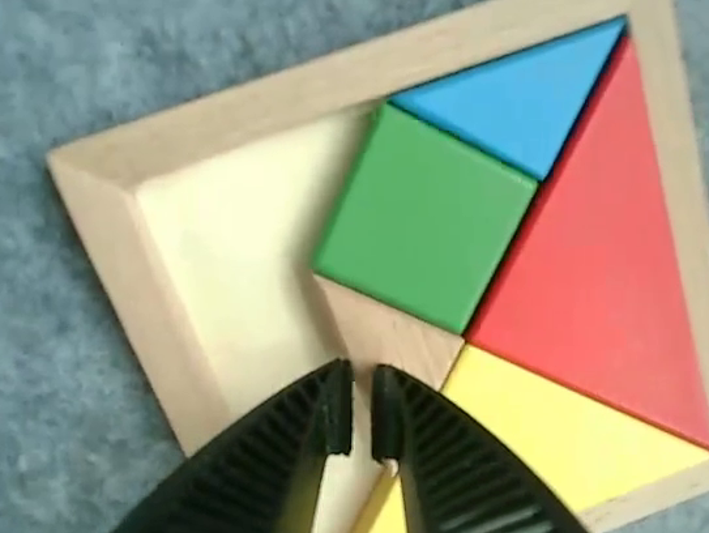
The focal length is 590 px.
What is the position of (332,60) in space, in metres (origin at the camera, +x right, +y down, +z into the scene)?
(-0.004, -0.037, 0.108)

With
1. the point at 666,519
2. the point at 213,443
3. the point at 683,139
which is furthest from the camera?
the point at 666,519

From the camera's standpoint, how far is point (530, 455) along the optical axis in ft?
0.426

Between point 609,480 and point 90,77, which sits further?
point 609,480

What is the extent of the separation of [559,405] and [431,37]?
81 mm

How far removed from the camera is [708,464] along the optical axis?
0.135m

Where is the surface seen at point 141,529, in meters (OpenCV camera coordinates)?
(-0.028, 0.035, 0.080)

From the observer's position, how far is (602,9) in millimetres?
110

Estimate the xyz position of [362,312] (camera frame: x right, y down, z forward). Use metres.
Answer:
(0.002, 0.009, 0.119)

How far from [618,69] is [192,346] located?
3.95 inches

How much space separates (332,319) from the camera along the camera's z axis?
0.403 ft

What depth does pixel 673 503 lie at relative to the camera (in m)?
0.137

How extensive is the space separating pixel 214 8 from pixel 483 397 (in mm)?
94

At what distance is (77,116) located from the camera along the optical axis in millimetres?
115

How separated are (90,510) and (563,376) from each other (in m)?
0.106

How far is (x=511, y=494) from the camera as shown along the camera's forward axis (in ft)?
0.282

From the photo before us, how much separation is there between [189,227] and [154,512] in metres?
0.055

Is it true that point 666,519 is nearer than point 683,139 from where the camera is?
No

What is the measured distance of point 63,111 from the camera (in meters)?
0.114

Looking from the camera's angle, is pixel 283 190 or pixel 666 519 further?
pixel 666 519

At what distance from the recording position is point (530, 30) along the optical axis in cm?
10.9

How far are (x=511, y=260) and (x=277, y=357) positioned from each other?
0.174 feet

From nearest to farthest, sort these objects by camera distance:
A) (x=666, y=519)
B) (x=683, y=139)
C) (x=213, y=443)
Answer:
1. (x=213, y=443)
2. (x=683, y=139)
3. (x=666, y=519)
